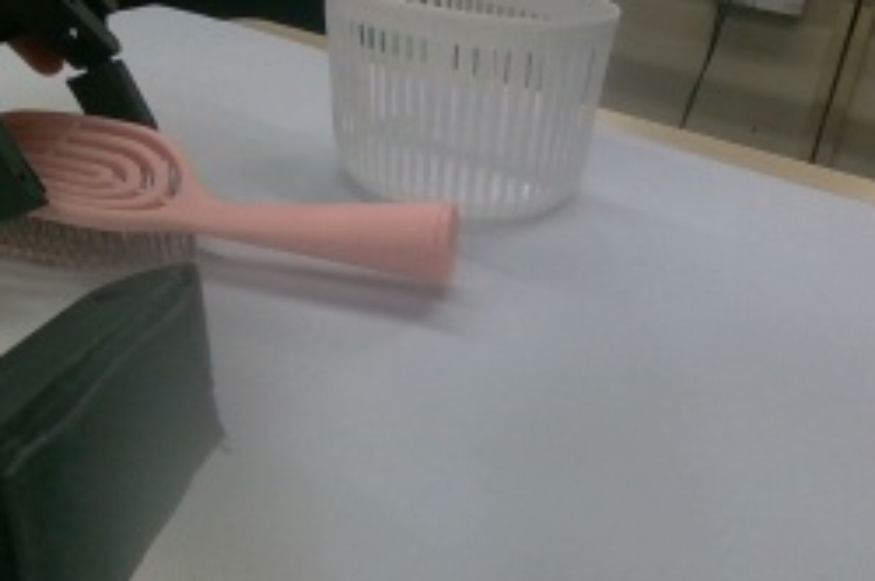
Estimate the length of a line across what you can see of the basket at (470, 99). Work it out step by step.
Real span: about 12.8 cm
Edges: (332, 61), (615, 40)
Span in pixels = sqrt((615 - 332)^2 + (61 - 40)^2) = 284 px
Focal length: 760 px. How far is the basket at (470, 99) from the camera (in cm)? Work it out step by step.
Distance = focal length * real span / span in pixels = 760 * 12.8 / 284 = 34.3 cm
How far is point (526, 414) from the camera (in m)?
0.24
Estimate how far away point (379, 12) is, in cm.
31.2
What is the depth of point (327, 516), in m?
0.20
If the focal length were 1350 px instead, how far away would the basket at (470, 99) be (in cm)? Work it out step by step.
Distance = focal length * real span / span in pixels = 1350 * 12.8 / 284 = 60.8 cm
